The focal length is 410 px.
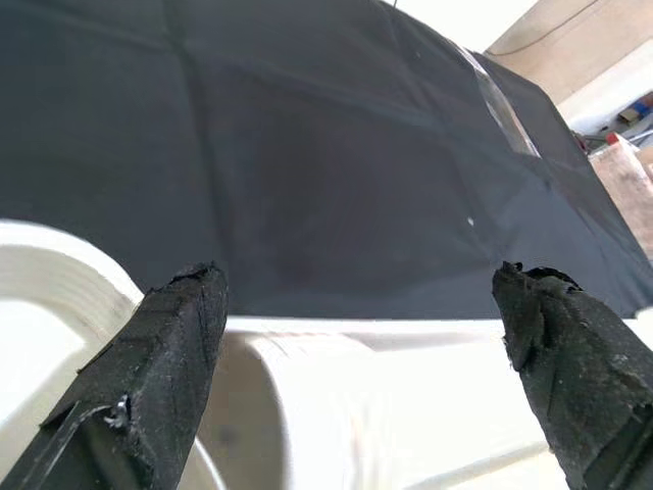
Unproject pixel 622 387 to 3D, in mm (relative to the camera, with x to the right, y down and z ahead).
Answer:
(46, 23, 64)

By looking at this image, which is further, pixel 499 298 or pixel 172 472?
pixel 499 298

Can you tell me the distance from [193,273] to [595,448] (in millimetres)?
80

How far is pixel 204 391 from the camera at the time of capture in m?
0.09

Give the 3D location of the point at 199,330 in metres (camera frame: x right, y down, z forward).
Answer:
(-0.026, 0.018, 0.084)

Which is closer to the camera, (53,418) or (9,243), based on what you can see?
(53,418)

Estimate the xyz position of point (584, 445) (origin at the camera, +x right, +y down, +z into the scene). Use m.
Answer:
(0.044, 0.035, 0.070)

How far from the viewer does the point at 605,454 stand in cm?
6.6

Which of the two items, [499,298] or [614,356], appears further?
[499,298]

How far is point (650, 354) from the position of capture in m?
0.07

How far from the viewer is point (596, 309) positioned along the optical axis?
7.9 centimetres

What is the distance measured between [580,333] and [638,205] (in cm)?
103.0

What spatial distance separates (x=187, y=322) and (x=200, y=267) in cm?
1.5

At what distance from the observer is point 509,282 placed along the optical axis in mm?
99

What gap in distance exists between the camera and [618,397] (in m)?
0.06

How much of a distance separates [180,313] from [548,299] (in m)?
0.07

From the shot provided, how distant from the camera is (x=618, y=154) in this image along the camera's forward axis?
912 mm

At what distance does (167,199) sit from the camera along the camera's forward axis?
21.1cm

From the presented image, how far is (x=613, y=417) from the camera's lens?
64 millimetres

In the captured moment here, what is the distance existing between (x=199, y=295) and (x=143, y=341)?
1.7 centimetres
